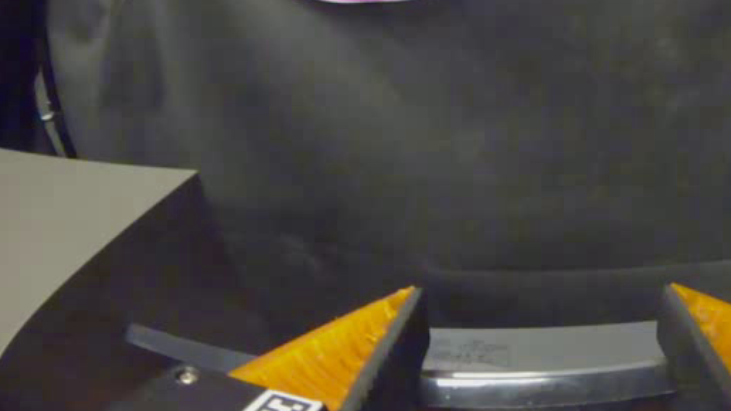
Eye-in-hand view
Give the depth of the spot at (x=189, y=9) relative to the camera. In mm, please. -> Roughly 418 mm from the viewpoint.
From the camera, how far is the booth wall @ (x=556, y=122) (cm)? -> Maybe 37.3 cm.
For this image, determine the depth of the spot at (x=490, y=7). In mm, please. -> Looks like 330 mm.
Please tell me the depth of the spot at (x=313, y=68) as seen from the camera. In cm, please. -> Around 41.3 cm.
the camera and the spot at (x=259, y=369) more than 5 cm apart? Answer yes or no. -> Yes.
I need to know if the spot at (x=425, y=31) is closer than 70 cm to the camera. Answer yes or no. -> Yes.
